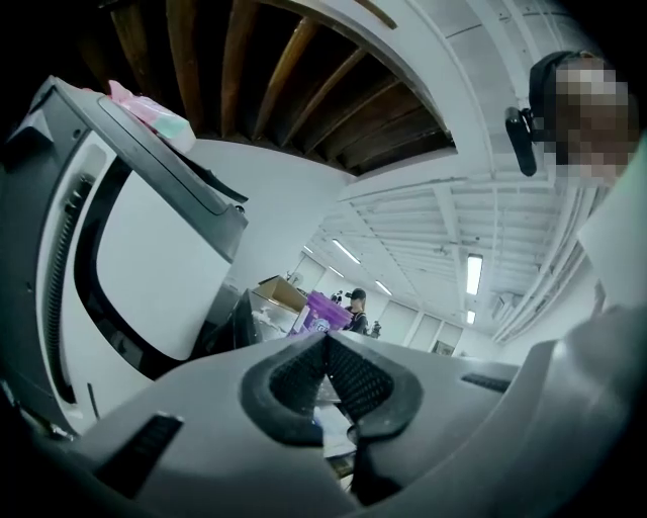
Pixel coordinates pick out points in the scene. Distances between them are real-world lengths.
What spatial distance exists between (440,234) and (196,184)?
2663 mm

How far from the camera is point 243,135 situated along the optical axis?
1.085 m

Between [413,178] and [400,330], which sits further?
[400,330]

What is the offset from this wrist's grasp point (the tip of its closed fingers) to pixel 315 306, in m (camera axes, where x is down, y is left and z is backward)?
(0.092, 0.033, -0.330)

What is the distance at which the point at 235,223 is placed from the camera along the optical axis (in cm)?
32.3

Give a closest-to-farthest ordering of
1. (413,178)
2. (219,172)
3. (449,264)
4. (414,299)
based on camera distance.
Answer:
1. (219,172)
2. (413,178)
3. (449,264)
4. (414,299)

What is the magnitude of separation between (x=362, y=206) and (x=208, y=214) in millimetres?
2632

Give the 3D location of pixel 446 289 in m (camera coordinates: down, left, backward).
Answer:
(0.820, -3.060, -3.187)

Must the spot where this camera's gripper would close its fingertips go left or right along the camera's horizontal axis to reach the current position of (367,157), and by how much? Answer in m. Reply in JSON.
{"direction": "right", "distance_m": 0.444}

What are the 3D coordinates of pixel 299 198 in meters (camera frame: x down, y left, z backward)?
(-0.625, 0.261, -1.559)

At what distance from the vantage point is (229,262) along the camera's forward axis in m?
0.314

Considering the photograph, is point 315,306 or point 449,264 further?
point 449,264

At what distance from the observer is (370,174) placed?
1657 mm

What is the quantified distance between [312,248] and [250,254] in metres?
4.148

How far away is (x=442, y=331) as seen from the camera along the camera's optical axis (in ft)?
13.687

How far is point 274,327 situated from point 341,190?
1786mm

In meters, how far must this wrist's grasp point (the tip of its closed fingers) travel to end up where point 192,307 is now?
0.314

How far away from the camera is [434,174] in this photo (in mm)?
1097

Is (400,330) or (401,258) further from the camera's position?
(400,330)

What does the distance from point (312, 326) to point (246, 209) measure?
1.295m

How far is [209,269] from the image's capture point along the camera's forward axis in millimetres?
258

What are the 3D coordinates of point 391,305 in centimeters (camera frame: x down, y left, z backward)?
(201.2, -283.4, -594.8)

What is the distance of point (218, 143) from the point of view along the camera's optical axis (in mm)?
1019

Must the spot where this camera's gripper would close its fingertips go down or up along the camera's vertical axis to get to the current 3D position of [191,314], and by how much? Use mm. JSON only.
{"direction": "down", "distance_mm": 67}

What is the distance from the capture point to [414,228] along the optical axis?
2.232 meters

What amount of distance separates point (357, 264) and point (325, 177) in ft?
11.800

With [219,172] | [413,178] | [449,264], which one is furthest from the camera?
[449,264]
